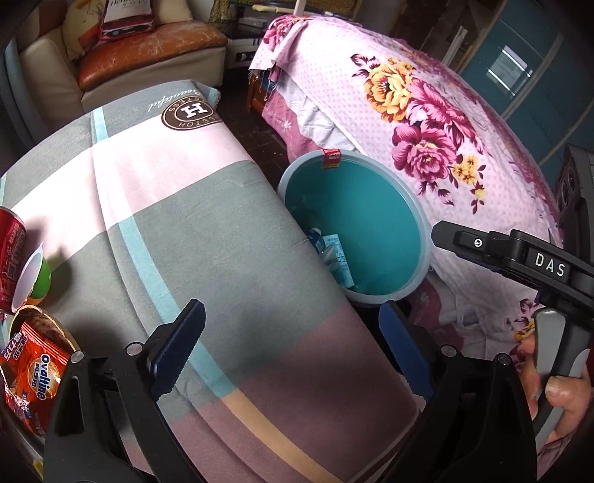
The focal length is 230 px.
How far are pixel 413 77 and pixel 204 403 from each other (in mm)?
546

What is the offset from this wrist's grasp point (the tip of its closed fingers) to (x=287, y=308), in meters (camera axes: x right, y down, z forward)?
(-0.002, 0.013, 0.028)

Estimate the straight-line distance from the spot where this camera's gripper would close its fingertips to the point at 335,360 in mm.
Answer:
65

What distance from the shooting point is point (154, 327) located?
0.423 feet

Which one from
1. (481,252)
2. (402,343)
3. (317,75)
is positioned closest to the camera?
(402,343)

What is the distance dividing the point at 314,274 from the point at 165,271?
113mm

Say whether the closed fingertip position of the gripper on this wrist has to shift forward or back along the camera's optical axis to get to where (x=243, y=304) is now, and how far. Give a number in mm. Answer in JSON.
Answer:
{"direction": "forward", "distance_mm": 22}

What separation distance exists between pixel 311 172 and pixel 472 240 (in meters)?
0.26

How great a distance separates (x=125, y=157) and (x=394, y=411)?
347 millimetres

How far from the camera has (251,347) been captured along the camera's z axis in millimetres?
141

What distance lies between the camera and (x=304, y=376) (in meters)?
0.14

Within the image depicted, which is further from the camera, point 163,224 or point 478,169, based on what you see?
point 478,169

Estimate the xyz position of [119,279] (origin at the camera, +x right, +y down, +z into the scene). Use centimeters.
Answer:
(-12.9, 2.8, 13.5)

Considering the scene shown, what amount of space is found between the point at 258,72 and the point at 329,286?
66.7 cm

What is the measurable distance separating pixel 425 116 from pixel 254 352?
41.7 cm

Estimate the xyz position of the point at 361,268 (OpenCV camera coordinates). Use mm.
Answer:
(152, 57, 473)

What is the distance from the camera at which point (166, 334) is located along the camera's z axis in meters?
0.08

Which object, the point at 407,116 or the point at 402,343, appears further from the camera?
the point at 407,116

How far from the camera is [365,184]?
366 millimetres

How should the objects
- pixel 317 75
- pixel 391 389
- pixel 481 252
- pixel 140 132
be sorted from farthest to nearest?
pixel 317 75 > pixel 140 132 > pixel 391 389 > pixel 481 252

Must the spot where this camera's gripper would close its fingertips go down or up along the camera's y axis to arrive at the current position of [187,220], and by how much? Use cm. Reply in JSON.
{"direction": "up", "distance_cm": 5.1}

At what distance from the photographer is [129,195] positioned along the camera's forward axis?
164 millimetres

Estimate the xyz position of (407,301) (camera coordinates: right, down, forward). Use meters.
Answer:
(0.326, 0.166, 0.558)

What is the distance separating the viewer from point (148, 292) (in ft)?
0.45

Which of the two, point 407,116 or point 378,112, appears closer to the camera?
point 407,116

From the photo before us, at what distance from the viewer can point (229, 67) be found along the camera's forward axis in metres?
0.97

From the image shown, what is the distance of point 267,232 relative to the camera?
180 millimetres
